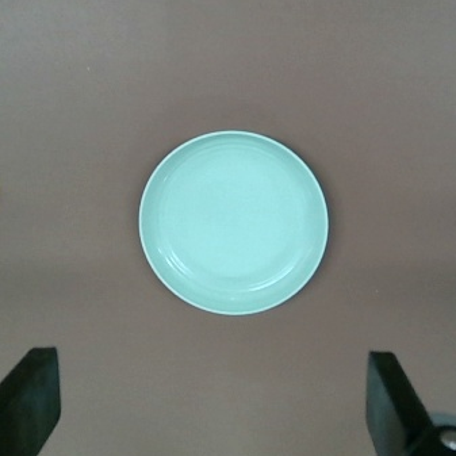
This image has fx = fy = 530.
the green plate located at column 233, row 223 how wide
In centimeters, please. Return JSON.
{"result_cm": 20.0}
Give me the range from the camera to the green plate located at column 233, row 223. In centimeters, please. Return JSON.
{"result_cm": 56.8}
